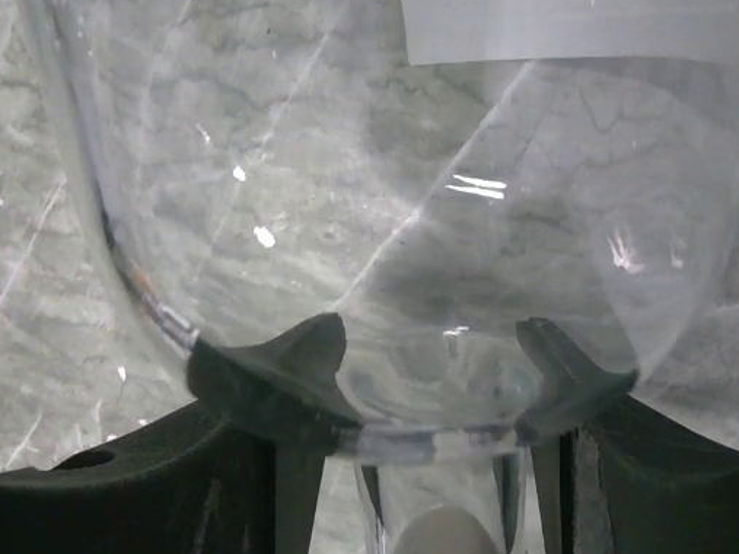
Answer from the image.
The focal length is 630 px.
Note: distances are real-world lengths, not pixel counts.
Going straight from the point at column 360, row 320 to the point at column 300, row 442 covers 5.2 cm.
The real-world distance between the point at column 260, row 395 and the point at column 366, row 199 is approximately 6.4 cm.
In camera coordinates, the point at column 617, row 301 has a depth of 14.1 cm.
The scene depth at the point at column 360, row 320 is 16.5 cm.
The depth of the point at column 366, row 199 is 15.2 cm.
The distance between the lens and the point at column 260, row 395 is 10.3 cm.
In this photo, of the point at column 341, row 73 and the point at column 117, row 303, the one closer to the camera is the point at column 341, row 73.
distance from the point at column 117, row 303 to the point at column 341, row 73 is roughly 9.7 cm
